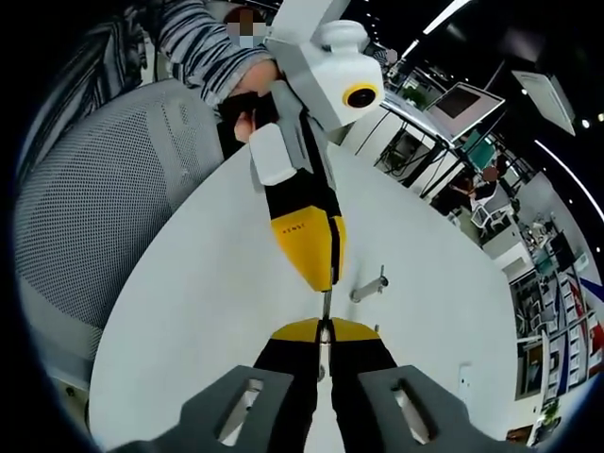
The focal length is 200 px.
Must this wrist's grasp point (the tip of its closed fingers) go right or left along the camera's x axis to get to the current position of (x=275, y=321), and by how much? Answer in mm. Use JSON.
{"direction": "left", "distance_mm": 47}

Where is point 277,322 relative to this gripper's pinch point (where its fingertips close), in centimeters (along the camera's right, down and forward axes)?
(-4.4, 4.0, 7.8)

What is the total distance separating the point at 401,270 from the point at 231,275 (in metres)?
0.274

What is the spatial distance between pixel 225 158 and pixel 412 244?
405mm

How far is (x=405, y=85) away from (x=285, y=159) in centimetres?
446.8

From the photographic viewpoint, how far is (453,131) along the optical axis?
41.9 cm

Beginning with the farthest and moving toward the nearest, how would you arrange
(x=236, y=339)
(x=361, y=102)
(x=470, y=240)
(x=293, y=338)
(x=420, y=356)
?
(x=470, y=240) → (x=420, y=356) → (x=236, y=339) → (x=361, y=102) → (x=293, y=338)

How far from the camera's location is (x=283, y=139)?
0.091 meters

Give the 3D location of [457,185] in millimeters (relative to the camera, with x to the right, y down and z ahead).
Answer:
(1641, -525, 1830)

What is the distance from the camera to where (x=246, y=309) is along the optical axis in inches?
7.81

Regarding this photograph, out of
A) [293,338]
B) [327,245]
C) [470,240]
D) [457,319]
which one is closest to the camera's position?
[293,338]

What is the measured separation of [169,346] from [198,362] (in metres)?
0.035

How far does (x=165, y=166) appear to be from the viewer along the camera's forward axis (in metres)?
0.205

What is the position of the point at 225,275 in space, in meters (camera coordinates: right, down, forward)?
(-0.102, 0.050, 0.209)

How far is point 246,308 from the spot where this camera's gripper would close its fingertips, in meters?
0.109

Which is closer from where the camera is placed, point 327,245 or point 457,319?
point 327,245

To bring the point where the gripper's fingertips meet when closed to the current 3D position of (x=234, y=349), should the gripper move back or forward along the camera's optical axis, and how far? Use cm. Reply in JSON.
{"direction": "forward", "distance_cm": 4.3}

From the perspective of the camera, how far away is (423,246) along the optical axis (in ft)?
1.289

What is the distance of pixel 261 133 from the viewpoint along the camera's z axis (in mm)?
91

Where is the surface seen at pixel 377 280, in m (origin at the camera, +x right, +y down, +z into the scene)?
(0.073, 0.058, 0.220)

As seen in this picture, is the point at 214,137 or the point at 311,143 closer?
the point at 311,143

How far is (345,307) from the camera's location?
0.811 feet

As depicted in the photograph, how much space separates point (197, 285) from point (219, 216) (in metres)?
0.098

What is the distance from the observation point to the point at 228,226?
0.244m

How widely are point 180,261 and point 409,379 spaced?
0.775 feet

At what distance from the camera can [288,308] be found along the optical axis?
218mm

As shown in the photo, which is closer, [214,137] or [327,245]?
[327,245]
